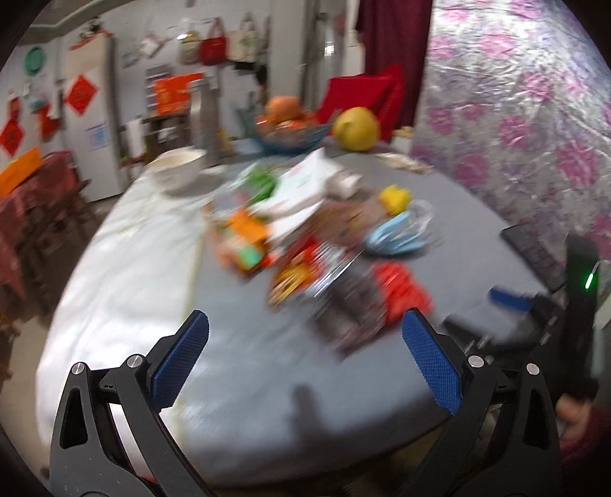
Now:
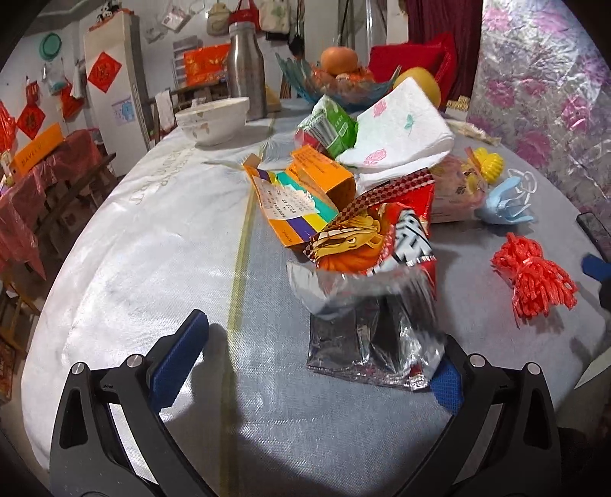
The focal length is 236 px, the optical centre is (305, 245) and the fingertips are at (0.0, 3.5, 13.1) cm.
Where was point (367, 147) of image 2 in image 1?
[276, 204]
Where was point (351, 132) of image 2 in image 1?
[270, 189]
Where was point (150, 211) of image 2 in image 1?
[131, 250]
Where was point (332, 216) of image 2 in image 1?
[253, 257]
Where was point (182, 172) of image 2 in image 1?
[154, 218]
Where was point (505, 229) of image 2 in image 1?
[399, 257]
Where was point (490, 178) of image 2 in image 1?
[398, 210]
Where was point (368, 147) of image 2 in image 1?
[276, 204]
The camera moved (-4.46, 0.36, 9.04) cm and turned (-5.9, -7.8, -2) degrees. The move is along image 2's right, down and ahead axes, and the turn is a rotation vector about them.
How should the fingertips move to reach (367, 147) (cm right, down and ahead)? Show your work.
In image 1: (276, 204)
Lens distortion: too large to triangulate
Depth ≈ 17.3 cm
Right of the camera ≈ 4.9 cm
Down from the camera ≈ -7.9 cm
From the fingertips = (right, down, depth) - fingertips = (4.9, -7.9, 17.3) - (0.0, 3.5, 13.1) = (4.9, -11.4, 4.2) cm
Between the fingers? no
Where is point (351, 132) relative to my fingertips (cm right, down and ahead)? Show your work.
In image 1: (270, 189)
Lens distortion: too large to triangulate
Depth ≈ 19.0 cm
Right of the camera ≈ 4.1 cm
Down from the camera ≈ -10.1 cm
From the fingertips = (right, down, depth) - fingertips = (4.1, -10.1, 19.0) - (0.0, 3.5, 13.1) = (4.1, -13.6, 5.9) cm
Between the fingers? no
